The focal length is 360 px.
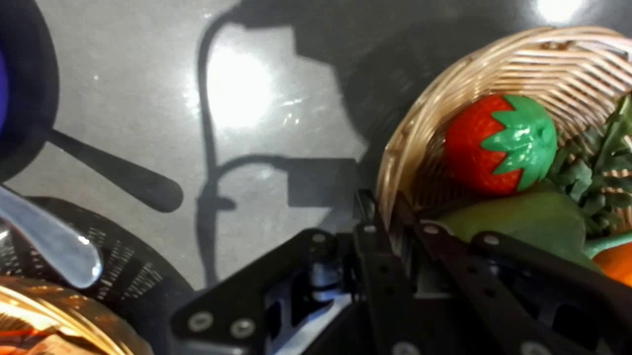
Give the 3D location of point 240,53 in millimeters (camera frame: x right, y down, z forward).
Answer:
(-39, -64, 186)

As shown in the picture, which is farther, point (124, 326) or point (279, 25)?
point (124, 326)

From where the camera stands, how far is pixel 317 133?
0.659ft

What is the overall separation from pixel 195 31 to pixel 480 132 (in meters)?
0.15

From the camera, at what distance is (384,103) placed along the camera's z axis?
19.8 cm

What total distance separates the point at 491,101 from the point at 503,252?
8.4 cm

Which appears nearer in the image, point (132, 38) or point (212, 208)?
point (132, 38)

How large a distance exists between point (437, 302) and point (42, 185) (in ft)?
0.71

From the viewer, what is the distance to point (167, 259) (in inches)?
8.73

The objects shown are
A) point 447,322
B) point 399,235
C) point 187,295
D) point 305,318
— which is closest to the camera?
point 447,322

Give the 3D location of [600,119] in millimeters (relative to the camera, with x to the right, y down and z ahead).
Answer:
(139, -29, 178)

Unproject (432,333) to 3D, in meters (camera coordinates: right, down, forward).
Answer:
(0.025, 0.034, 0.078)

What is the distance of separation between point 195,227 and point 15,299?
3.66 inches

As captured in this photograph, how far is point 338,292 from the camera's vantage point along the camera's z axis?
123 mm

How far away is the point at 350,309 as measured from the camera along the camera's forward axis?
9.3 centimetres

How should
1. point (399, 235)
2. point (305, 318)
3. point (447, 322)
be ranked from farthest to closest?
point (399, 235) → point (305, 318) → point (447, 322)

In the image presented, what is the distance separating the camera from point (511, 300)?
0.284ft

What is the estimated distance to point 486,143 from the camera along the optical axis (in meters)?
0.17

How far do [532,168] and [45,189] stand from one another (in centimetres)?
25.5

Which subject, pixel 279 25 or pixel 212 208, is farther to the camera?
pixel 212 208

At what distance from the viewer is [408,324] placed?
0.247 ft

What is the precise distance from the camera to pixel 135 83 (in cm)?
18.9
